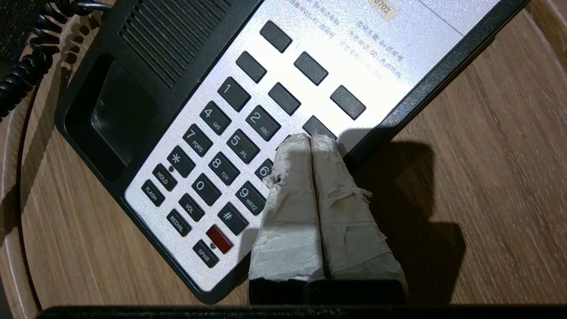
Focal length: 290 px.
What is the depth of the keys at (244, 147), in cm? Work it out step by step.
Actual span ≈ 1.5 cm
Edge pixels: (232, 135), (254, 157)
Apparent span = √((254 − 232)² + (157 − 135)²) = 31 px
Depth = focal length × actual span ÷ apparent span = 290 × 1.5 ÷ 31 = 14.0 cm
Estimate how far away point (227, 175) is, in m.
0.144
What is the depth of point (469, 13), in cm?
11.0
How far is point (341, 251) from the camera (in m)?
0.070
